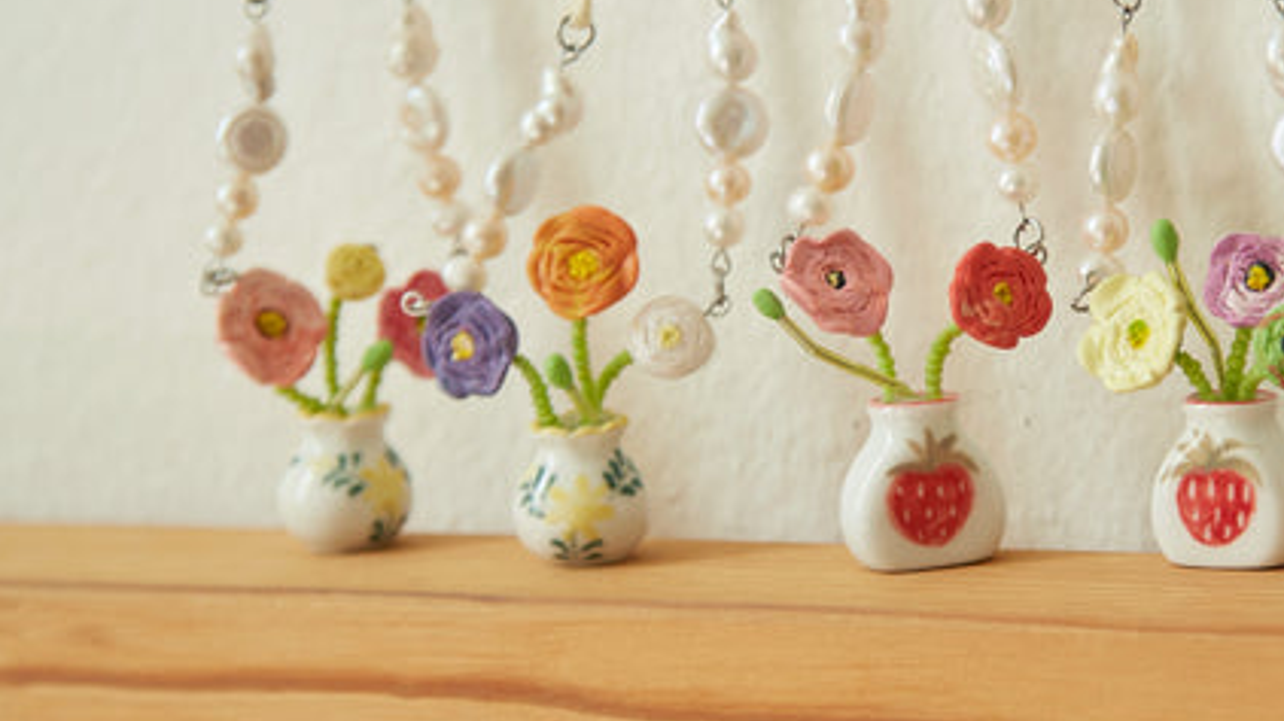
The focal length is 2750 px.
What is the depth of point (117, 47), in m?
0.439
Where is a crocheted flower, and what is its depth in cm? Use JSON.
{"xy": [1133, 330], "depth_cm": 36.4}
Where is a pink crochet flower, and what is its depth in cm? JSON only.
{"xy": [272, 327], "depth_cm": 40.2}
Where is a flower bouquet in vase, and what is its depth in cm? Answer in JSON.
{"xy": [585, 433], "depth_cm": 38.2}
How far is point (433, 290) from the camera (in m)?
0.398
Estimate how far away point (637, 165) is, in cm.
40.7
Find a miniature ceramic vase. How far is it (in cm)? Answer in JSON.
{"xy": [1236, 491], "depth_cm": 36.0}
